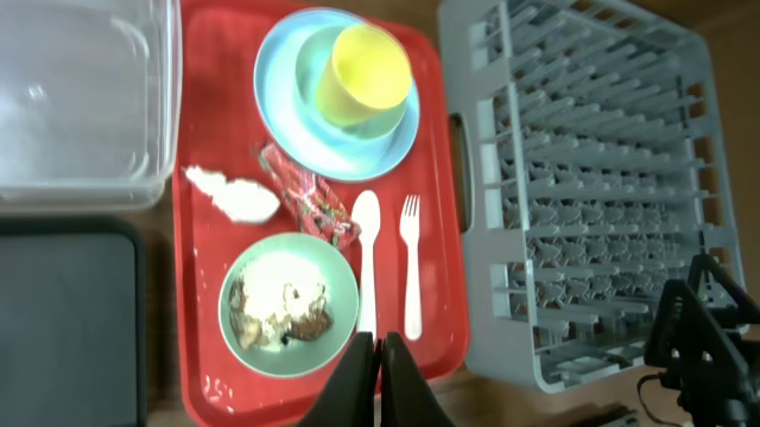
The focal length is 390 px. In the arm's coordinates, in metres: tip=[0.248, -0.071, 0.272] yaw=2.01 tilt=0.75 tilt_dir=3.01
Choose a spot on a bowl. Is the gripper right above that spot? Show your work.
Bowl: at (291, 362)
Going straight down, the gripper lands at: (237, 296)
Offset right in the image ≈ 0.048 m
Offset up in the image ≈ -0.059 m
Image right, in the arm's axes = (cos(yaw), sin(yaw)) = (cos(2.01), sin(2.01)) = (-0.425, 0.905)
Image up, in the arm's axes = (-sin(yaw), cos(yaw)) = (-0.905, -0.425)
Move = offset right × image right + offset up × image up = 0.048 × (-0.425, 0.905) + (-0.059) × (-0.905, -0.425) = (0.033, 0.069) m
Target = tip + move = (0.248, -0.071) + (0.033, 0.069) = (0.281, -0.002) m
Length of the move = √(0.033² + 0.069²) = 0.076 m
Lined up (within 0.02 m)? 0.076 ≥ 0.02, so no
